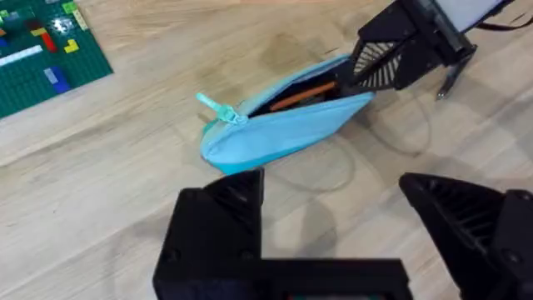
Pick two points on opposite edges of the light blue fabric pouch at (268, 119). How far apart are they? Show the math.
Actual size ≈ 21.2 cm
Opposite edges: (203, 137), (370, 92)
Size in pixels = sqrt((370 - 203)^2 + (137 - 92)^2) = 173 px
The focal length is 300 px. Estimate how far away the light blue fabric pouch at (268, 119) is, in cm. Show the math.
Depth = focal length * actual size / size in pixels = 300 * 21.2 / 173 = 36.8 cm
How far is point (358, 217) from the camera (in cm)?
42.5
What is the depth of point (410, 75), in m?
0.332
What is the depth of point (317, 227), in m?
0.411
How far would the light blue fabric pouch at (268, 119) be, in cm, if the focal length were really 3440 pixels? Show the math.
Depth = focal length * actual size / size in pixels = 3440 * 21.2 / 173 = 421.5 cm
